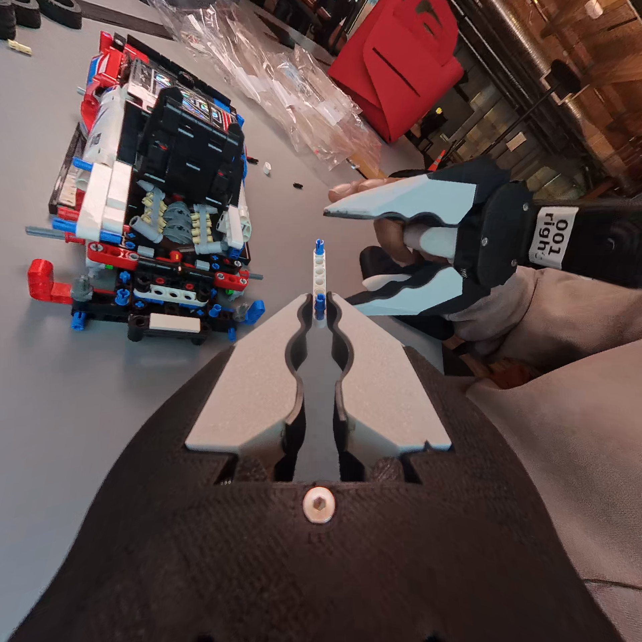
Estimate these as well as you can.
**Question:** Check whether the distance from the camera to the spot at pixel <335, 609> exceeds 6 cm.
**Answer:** Nope

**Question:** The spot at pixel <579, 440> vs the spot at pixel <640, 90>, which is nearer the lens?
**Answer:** For the spot at pixel <579, 440> versus the spot at pixel <640, 90>, closer to the camera is the spot at pixel <579, 440>.

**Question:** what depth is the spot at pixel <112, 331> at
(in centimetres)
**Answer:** The spot at pixel <112, 331> is at a depth of 15.0 cm.

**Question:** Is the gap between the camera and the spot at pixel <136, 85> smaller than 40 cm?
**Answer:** Yep

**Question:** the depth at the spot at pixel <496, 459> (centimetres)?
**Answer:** From the lens, the spot at pixel <496, 459> is about 6.2 cm away.

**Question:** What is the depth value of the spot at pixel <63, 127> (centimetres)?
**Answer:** Measured from the camera, the spot at pixel <63, 127> is 20.2 cm away.

